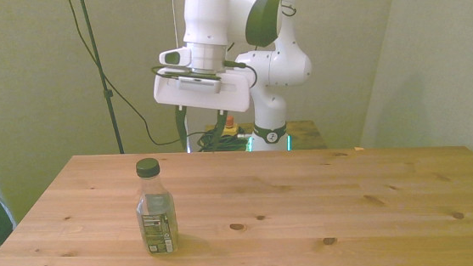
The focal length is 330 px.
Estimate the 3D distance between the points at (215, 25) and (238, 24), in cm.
7.4
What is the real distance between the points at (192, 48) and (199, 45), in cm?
1.5
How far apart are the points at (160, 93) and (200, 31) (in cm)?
15.1
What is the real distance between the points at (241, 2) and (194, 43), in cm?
13.3
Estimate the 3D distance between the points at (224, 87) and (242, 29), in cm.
11.9
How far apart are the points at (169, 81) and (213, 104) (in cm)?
10.2
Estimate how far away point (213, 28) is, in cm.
60.9
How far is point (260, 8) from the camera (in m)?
0.64
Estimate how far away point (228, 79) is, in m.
0.66
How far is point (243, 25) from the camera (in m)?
0.66
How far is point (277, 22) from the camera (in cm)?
65.3
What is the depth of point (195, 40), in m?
0.61
